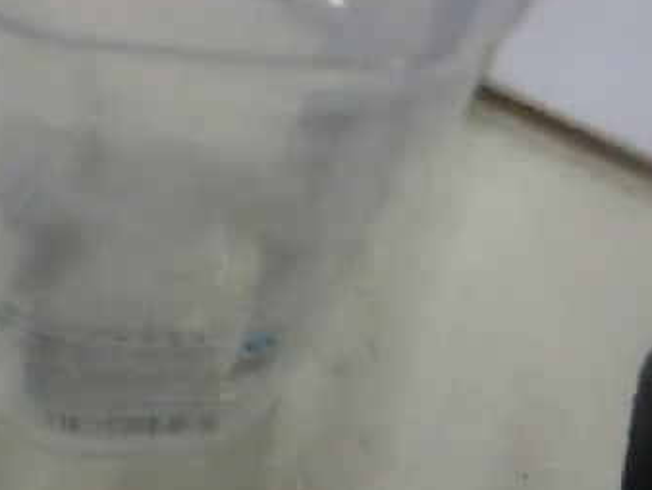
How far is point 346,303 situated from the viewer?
211 mm

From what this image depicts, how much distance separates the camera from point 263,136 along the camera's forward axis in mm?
227

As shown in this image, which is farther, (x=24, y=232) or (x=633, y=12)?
(x=633, y=12)

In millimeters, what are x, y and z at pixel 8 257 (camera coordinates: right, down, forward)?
(-67, 3, 198)

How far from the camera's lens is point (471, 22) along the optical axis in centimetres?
26.0

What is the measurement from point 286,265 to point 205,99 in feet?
0.16

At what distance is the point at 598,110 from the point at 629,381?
76mm

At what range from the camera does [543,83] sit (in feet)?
0.83

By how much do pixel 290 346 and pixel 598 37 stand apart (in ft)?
0.44

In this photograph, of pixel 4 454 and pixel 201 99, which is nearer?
pixel 4 454

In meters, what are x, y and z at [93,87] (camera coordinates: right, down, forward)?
(-0.055, -0.037, 0.223)

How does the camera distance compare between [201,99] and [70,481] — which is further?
[201,99]

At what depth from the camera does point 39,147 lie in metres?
0.21

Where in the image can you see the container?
(164,220)

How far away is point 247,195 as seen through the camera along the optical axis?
8.60 inches

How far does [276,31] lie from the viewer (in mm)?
244

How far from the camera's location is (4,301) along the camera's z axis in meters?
0.19

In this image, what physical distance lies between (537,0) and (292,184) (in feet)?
0.33
